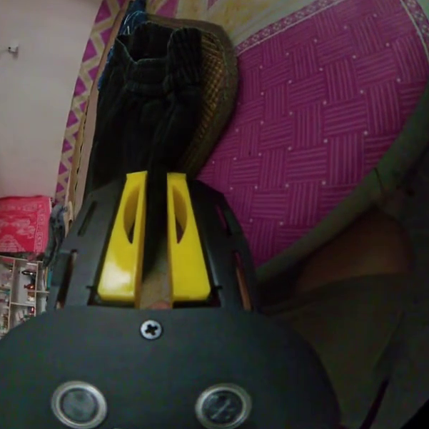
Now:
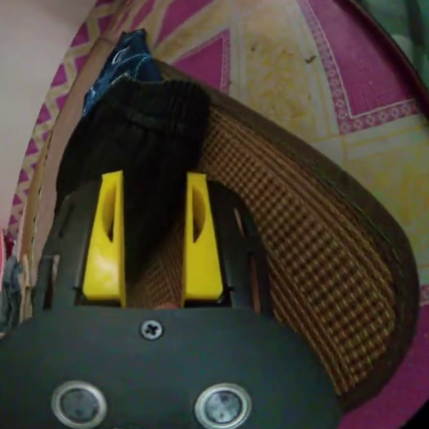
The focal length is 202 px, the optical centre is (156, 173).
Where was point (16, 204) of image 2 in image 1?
[62, 172]
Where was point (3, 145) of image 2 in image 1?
[46, 120]
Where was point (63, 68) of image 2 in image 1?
[91, 43]
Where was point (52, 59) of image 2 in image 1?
[80, 37]
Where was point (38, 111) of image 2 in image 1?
[74, 85]
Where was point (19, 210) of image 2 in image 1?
[65, 178]
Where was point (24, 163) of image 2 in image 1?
[66, 134]
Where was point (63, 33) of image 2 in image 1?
[86, 12]
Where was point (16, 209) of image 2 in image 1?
[62, 177]
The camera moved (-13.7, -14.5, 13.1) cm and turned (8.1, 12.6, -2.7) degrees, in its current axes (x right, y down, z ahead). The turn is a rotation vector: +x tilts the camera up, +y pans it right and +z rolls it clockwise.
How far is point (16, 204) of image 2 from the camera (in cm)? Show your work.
Match in image 1: (62, 172)
Lens distortion: too large to triangulate
Estimated depth ≈ 280.6 cm
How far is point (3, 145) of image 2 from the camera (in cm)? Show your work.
Match in image 1: (46, 120)
Lens distortion: too large to triangulate
Estimated depth ≈ 221.3 cm
